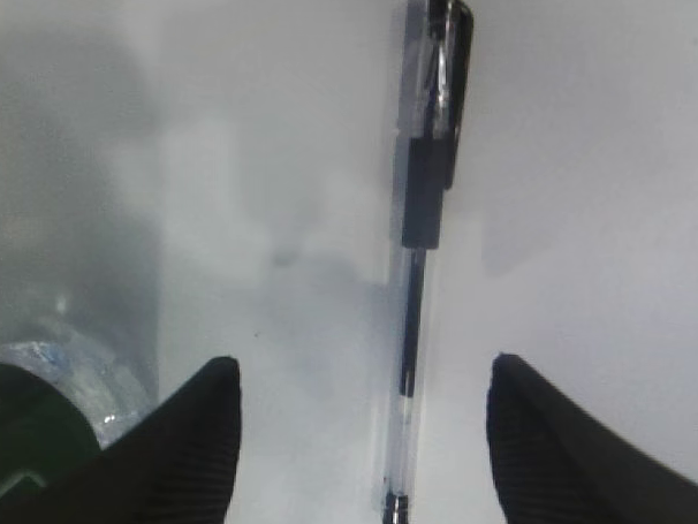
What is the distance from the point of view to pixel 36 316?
17.1cm

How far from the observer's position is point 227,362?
0.114 metres

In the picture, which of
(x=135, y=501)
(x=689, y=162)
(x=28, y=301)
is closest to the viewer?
(x=135, y=501)

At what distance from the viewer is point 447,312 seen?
6.33 inches

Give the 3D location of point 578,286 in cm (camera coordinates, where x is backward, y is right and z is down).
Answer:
(-15.7, 6.3, 0.7)

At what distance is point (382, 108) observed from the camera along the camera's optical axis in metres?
0.153

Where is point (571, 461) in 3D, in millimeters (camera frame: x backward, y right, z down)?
(-79, 31, 27)

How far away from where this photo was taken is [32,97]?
161 mm

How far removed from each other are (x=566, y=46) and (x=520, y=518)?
0.114 meters

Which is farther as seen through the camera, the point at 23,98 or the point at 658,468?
the point at 23,98

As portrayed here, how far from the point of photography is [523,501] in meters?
0.099

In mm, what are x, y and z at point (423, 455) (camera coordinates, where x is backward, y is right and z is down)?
(-168, 22, 57)

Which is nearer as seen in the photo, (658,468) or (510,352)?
(658,468)

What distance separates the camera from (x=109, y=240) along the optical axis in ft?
0.543

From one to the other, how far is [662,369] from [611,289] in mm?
27

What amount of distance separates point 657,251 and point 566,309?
0.028 metres

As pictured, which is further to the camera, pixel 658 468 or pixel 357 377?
pixel 357 377

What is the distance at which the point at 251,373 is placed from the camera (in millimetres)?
169

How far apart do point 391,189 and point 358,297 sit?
3.2 cm

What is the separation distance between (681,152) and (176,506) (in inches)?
5.69

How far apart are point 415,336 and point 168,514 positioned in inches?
3.60

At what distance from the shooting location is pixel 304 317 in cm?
16.5

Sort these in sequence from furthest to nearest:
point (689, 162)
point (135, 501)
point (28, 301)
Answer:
1. point (28, 301)
2. point (689, 162)
3. point (135, 501)
